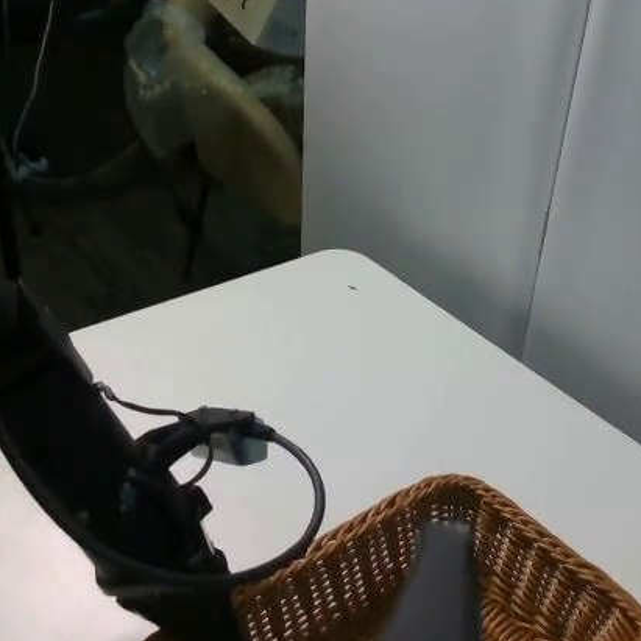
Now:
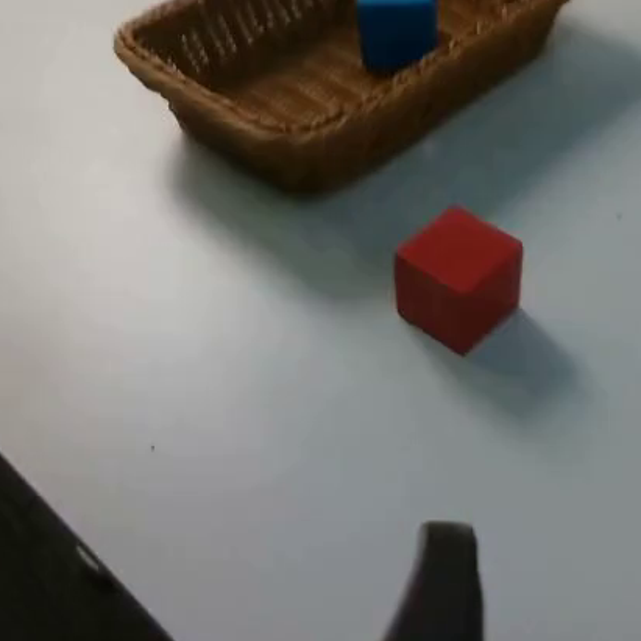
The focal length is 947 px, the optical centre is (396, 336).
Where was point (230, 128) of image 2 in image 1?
out of view
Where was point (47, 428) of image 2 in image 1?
out of view
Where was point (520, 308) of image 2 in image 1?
out of view
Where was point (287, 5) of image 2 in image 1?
[313, 616]
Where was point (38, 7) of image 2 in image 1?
[41, 527]
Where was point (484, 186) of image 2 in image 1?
out of view
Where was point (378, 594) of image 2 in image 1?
out of view
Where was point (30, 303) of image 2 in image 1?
out of view
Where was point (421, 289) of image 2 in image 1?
out of view
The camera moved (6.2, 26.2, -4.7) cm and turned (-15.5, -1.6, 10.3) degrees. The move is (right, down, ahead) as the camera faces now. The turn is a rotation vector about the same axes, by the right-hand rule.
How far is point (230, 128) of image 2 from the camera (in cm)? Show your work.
Same point in image 1: out of view, so can't triangulate
Estimated depth ~ 55.8 cm
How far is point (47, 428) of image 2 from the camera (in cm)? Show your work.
Same point in image 1: out of view, so can't triangulate
Estimated depth ~ 50.2 cm
